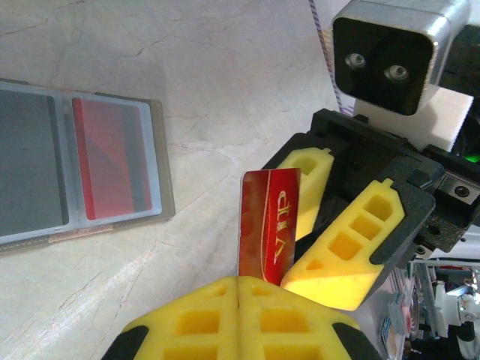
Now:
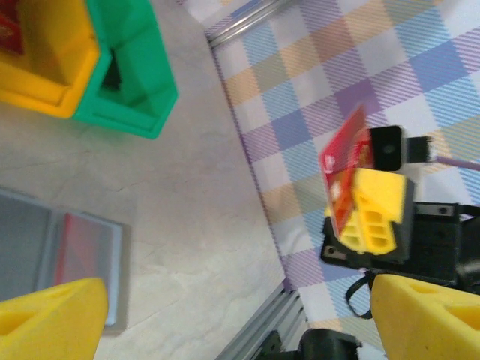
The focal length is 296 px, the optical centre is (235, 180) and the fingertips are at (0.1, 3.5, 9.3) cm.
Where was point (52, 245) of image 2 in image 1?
[67, 142]
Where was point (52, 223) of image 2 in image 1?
[59, 114]
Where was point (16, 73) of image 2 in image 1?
out of view
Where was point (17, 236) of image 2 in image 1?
[20, 138]
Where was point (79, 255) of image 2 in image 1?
[103, 148]
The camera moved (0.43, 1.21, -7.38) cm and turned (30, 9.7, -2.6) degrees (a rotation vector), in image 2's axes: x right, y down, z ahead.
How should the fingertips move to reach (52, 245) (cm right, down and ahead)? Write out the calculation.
In image 1: (67, 142)
Lens distortion: small
Corrected for the turn = (67, 142) rotated by (-30, -9.7, 2.6) degrees = (-25, 299)
Shift in x = -25 - 52 = -77 px
Pixels from centre = -25 - 235 = -260 px
Depth = (focal length * move right - pixels from centre * move ahead) / shift = (296 * 0.43 - (-260) * (-7.38)) / (-77) = (127.28 - 1918.8) / (-77) = -1791.52 / (-77) = 23.3 cm
Right of the camera: about -14.7 cm
Down from the camera: about 5.1 cm
From the fingertips = (right, down, depth) - fingertips = (-14.7, 5.1, 23.3) - (0.1, 3.5, 9.3) = (-14.8, 1.6, 14.0) cm
Between the fingers? no
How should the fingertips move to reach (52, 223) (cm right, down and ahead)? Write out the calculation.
In image 1: (59, 114)
Lens distortion: small
Corrected for the turn = (59, 114) rotated by (-30, -9.7, 2.6) degrees = (-21, 264)
Shift in x = -21 - 52 = -73 px
Pixels from centre = -21 - 235 = -256 px
Depth = (focal length * move right - pixels from centre * move ahead) / shift = (296 * 0.43 - (-256) * (-7.38)) / (-73) = (127.28 - 1889.28) / (-73) = -1762 / (-73) = 24.1 cm
Right of the camera: about -15.1 cm
Down from the camera: about 3.5 cm
From the fingertips = (right, down, depth) - fingertips = (-15.1, 3.5, 24.1) - (0.1, 3.5, 9.3) = (-15.2, 0.0, 14.8) cm
Between the fingers? no
